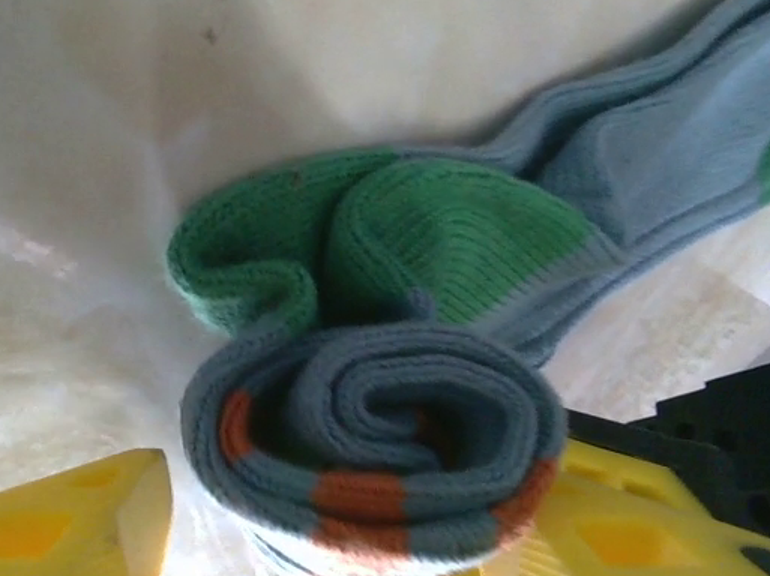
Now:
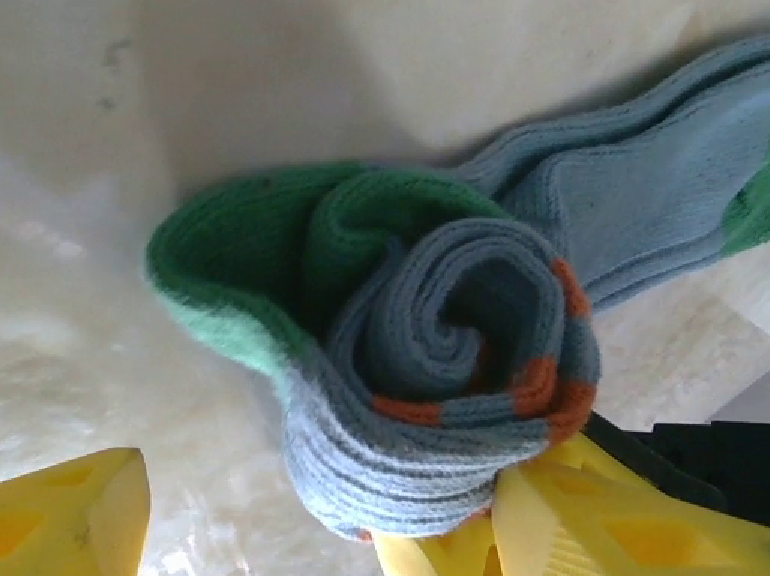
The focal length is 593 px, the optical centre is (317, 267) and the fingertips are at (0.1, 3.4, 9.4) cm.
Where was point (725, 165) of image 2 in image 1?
[762, 108]
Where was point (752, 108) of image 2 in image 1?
out of view
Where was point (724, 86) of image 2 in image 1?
[763, 20]
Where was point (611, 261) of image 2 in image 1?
[648, 222]
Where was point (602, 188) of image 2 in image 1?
[644, 146]
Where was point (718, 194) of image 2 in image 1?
[754, 140]
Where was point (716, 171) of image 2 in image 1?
[753, 115]
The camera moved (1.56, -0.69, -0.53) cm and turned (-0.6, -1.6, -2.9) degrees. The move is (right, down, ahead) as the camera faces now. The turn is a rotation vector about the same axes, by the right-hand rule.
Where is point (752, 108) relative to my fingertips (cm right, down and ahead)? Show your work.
Same point in image 1: out of view, so can't triangulate
Depth by eye: about 12.2 cm
Right of the camera: about 9.1 cm
Down from the camera: about -3.3 cm
Offset = (right, down, depth) - fingertips = (9.1, -3.3, 12.2) - (0.1, 3.4, 9.4) = (9.0, -6.7, 2.8) cm
Would closing now pinch that exact spot? no
